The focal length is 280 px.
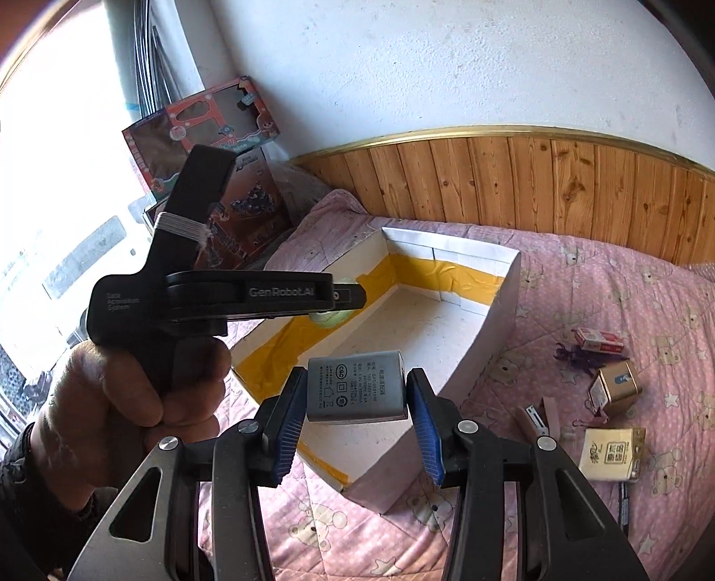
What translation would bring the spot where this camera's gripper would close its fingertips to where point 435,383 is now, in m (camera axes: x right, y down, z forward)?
(0.095, 0.065, 0.194)

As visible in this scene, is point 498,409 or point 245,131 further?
point 245,131

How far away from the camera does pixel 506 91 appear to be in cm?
34.8

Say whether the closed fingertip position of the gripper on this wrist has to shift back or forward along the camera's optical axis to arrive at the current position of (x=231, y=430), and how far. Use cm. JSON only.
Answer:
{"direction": "back", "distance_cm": 5.6}

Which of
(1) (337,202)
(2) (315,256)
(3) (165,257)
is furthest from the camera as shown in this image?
(1) (337,202)

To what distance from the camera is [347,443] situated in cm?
29.4

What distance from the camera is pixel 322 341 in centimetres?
40.3

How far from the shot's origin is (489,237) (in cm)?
53.1

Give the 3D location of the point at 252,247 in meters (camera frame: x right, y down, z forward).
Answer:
(-0.345, -0.180, 0.843)

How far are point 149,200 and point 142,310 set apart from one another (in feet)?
2.46

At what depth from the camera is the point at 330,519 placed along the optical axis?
22.2cm

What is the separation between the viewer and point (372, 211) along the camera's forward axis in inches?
31.12

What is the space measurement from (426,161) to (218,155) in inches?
22.47

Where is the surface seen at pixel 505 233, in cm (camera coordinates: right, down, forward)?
(32.1, -15.0, 52.1)

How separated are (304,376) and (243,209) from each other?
2.694 feet

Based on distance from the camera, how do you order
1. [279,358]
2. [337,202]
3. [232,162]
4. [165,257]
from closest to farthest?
[165,257], [232,162], [279,358], [337,202]

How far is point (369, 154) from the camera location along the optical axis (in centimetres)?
65.6

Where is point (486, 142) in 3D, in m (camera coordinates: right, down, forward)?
(0.264, -0.328, 0.449)

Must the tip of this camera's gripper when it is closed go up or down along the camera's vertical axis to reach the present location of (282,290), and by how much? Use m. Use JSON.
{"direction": "up", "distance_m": 0.042}

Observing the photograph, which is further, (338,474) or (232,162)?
(338,474)

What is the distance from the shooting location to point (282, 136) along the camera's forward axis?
2.633ft

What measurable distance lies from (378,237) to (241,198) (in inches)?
22.65

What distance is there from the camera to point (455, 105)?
0.44 m

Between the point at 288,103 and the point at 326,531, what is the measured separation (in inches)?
39.54

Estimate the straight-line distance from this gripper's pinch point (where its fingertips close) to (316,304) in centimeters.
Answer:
4.2

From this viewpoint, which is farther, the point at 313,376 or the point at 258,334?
the point at 258,334

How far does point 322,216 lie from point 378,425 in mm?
645
